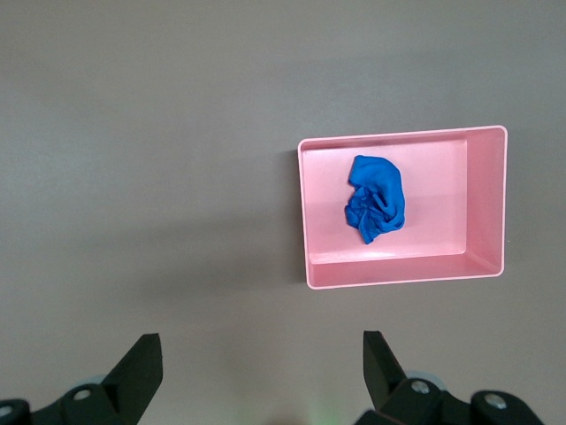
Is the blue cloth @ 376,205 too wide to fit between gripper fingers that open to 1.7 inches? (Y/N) Y.
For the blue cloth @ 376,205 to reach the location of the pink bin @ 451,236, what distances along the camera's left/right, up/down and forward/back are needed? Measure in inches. Right: 6.0 inches, down: 2.2 inches, forward: 1.5 inches.
